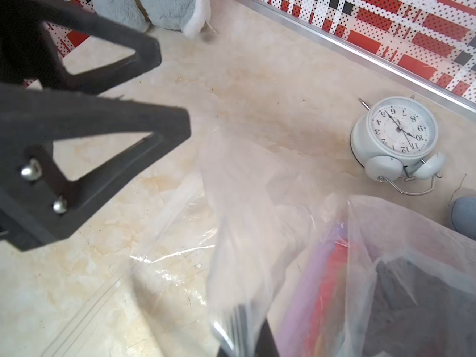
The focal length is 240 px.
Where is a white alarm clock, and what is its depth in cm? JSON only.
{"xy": [395, 133], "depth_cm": 37.6}
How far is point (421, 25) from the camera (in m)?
0.42
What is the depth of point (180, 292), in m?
0.35
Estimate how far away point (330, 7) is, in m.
0.49
